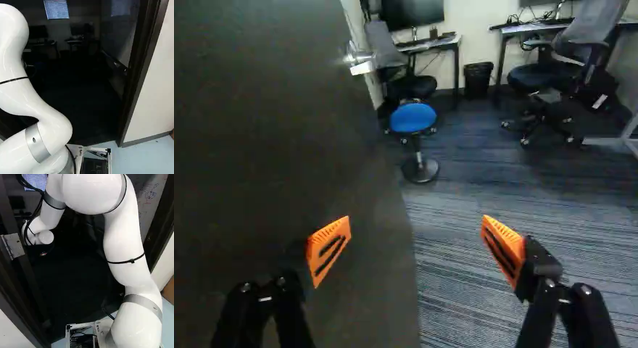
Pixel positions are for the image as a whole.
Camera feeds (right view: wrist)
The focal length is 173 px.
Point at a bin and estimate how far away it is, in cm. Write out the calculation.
Location: (477, 77)
Endpoints: (464, 80), (489, 80)
Size in pixels = 489 - 464 = 25 px
Physical size ≈ 32.4 cm
Distance from the camera = focal length * physical size / size in pixels = 173 * 32.4 / 25 = 224.2 cm
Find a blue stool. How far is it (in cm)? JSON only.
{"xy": [413, 116], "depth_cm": 113.7}
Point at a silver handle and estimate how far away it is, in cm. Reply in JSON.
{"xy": [361, 61], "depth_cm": 33.0}
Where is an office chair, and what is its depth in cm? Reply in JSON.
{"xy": [537, 77], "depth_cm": 133.5}
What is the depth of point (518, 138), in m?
1.68
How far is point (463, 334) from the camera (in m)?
0.77
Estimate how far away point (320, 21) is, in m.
0.26
